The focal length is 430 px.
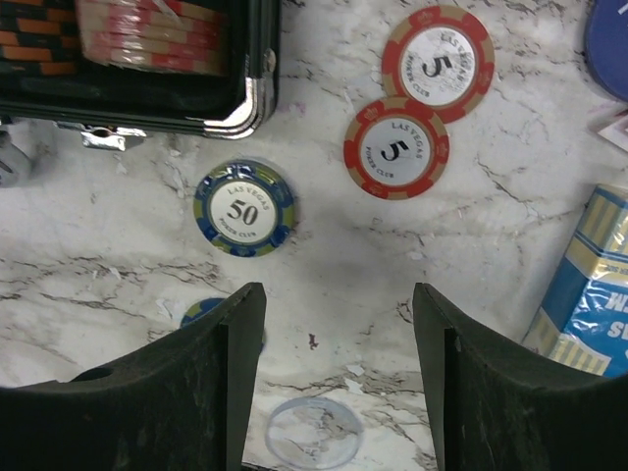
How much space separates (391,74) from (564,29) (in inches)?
2.44

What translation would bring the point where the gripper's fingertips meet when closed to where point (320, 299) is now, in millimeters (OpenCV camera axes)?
(-6, 9, 44)

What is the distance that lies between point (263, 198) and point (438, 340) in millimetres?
94

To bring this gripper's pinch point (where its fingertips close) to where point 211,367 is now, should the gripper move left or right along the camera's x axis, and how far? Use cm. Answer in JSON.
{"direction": "left", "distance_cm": 3.2}

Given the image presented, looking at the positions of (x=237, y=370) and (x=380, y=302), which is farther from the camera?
(x=380, y=302)

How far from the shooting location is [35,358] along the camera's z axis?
22.5 cm

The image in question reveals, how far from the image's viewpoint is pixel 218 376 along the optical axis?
0.326 ft

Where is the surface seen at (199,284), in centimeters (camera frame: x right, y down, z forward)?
(-5.1, 2.2, 19.7)

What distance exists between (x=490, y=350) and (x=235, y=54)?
0.105 meters

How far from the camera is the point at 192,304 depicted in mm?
202

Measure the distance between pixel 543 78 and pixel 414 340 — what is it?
4.86 inches

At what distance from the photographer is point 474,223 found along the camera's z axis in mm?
170

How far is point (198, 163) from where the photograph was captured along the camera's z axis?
0.174 metres

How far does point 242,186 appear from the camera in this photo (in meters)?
0.170

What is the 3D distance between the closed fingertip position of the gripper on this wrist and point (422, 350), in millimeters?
36

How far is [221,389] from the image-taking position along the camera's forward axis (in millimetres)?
101

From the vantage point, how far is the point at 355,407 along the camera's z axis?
217 millimetres

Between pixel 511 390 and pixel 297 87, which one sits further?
pixel 297 87

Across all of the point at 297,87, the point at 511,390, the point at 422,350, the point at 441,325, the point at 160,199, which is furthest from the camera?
the point at 160,199

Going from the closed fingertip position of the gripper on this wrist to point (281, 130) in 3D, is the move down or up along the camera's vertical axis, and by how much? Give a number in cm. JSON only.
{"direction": "up", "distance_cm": 6.0}

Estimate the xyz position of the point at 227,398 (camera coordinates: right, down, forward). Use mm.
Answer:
(-21, 40, 105)

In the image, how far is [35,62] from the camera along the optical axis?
125mm

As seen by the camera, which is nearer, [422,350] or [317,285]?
[422,350]

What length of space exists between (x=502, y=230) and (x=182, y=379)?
139mm

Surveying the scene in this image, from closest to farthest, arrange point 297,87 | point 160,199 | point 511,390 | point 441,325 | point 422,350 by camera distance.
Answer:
point 511,390 < point 441,325 < point 422,350 < point 297,87 < point 160,199

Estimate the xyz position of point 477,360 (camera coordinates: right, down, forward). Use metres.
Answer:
(0.030, 0.023, 0.076)

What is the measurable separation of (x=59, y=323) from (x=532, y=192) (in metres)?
0.223
